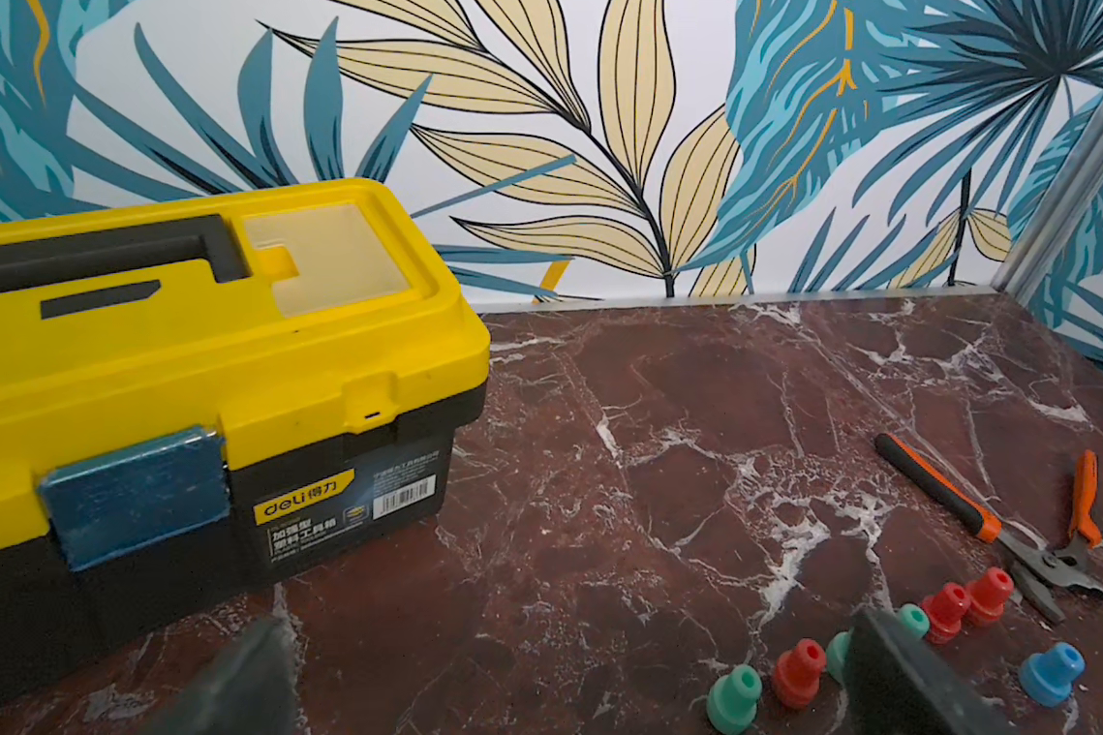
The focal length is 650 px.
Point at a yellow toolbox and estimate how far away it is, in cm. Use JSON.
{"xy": [45, 377], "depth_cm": 27.4}
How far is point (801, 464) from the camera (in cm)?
56.5
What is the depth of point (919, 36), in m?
0.67
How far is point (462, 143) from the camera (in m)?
0.59
